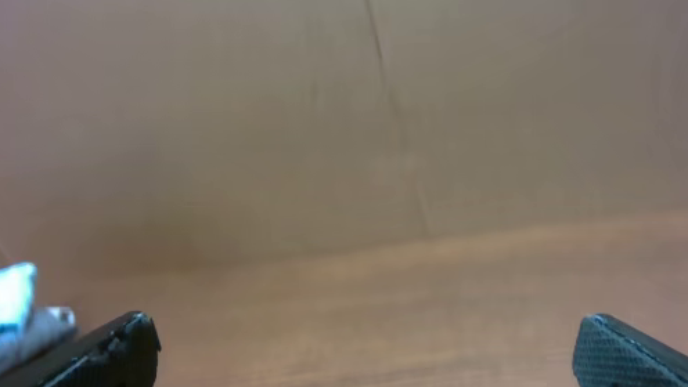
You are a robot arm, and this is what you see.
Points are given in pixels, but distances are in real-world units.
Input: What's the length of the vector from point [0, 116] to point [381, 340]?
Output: The distance is about 73 cm.
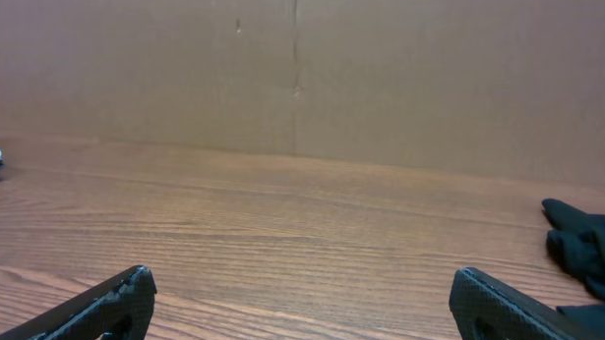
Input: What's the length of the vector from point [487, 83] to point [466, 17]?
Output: The distance is about 11 cm.
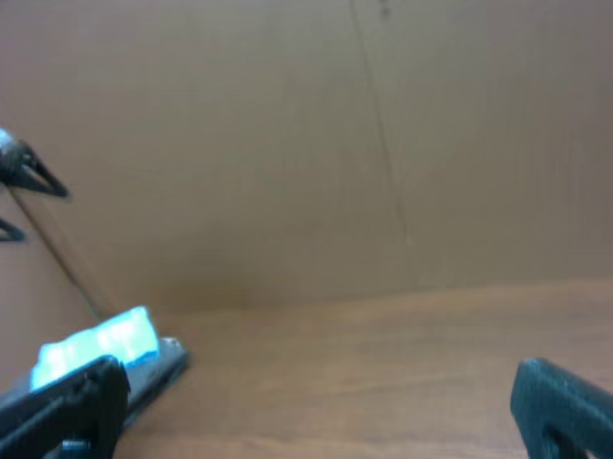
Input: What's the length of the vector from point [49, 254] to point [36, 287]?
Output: The distance is about 9 cm.
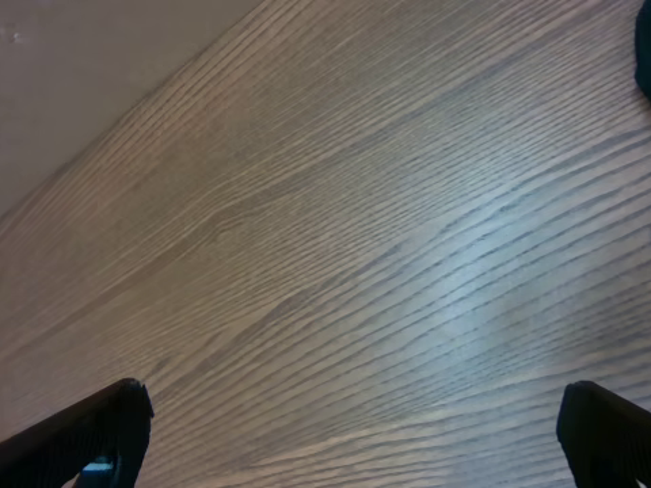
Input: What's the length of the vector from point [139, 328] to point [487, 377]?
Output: The distance is about 35 cm.
